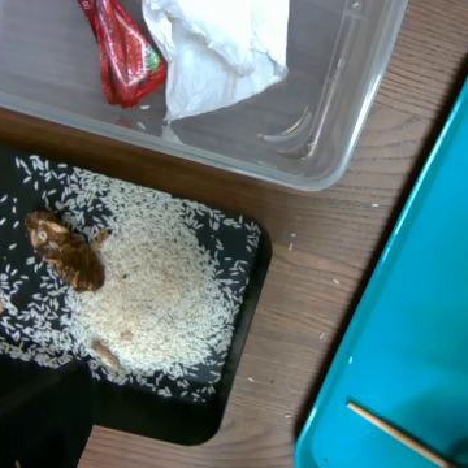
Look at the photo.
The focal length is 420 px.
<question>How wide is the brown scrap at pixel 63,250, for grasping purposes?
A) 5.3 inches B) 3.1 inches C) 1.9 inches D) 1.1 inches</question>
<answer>D</answer>
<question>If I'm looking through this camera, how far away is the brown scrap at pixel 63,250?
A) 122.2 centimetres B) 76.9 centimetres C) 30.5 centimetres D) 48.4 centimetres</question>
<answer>C</answer>
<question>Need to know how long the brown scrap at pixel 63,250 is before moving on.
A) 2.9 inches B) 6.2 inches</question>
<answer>A</answer>
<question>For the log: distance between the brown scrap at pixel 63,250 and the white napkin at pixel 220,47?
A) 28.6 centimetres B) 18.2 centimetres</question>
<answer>B</answer>
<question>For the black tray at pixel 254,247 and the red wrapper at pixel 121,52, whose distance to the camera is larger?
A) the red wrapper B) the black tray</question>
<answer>B</answer>
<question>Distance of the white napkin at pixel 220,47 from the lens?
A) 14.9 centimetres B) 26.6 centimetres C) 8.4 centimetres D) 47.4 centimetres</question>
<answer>B</answer>
